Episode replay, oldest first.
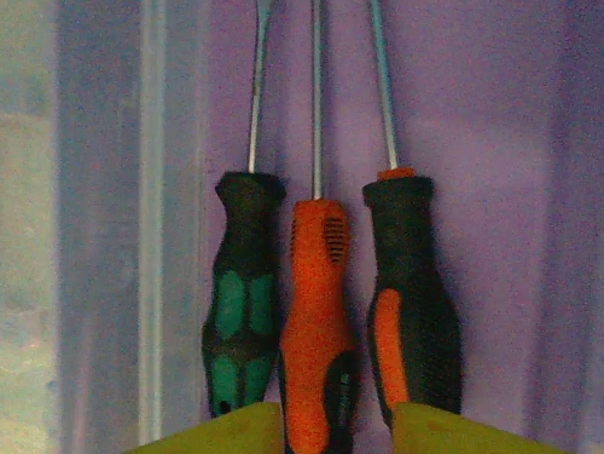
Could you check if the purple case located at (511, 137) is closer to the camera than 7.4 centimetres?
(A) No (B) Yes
(A) No
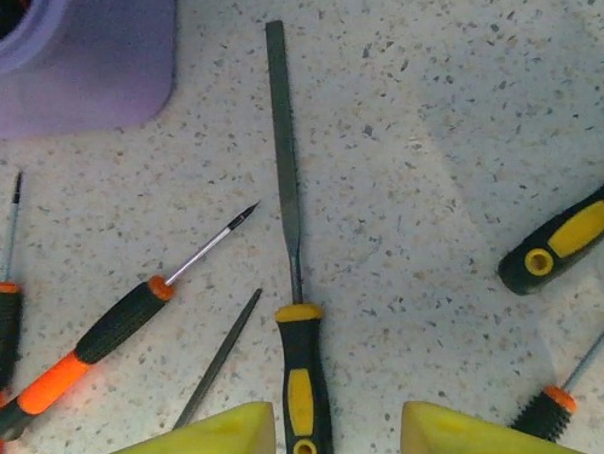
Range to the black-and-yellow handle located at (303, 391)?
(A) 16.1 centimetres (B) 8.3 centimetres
(A) 16.1 centimetres
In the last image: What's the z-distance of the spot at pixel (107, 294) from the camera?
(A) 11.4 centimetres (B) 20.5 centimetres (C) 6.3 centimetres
(B) 20.5 centimetres
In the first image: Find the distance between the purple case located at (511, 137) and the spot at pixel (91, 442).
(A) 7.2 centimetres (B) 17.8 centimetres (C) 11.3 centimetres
(B) 17.8 centimetres
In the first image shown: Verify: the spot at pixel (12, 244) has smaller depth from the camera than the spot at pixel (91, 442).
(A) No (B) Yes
(A) No
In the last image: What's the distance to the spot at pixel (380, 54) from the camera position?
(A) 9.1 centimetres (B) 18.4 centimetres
(B) 18.4 centimetres
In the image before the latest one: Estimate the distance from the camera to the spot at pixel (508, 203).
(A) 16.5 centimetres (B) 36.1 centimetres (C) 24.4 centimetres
(A) 16.5 centimetres
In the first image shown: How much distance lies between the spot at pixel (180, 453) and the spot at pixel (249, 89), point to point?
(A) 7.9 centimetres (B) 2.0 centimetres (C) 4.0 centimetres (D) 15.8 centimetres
(D) 15.8 centimetres
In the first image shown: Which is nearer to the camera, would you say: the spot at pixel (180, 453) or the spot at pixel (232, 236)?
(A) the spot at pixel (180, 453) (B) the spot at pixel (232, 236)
(A) the spot at pixel (180, 453)
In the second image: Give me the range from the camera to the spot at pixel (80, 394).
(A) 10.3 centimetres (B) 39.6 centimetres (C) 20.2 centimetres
(C) 20.2 centimetres
